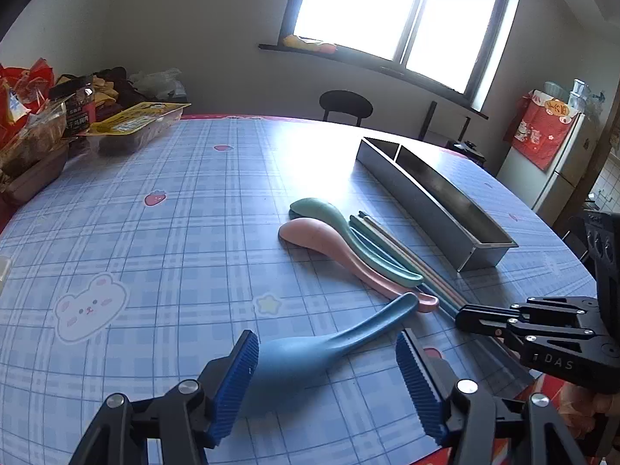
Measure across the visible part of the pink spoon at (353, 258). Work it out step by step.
Physical size: about 13.8 cm
Endpoints: (288, 222), (438, 306)
Size in pixels = sqrt((438 - 288)^2 + (306 - 222)^2) = 172 px
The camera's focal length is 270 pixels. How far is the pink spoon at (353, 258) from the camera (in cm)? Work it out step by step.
Distance = focal length * physical size / size in pixels = 270 * 13.8 / 172 = 21.7 cm
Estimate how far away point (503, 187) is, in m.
0.62
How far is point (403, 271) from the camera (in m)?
0.22
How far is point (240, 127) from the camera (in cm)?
42.9
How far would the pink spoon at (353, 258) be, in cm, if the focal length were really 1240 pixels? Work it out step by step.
Distance = focal length * physical size / size in pixels = 1240 * 13.8 / 172 = 99.5 cm
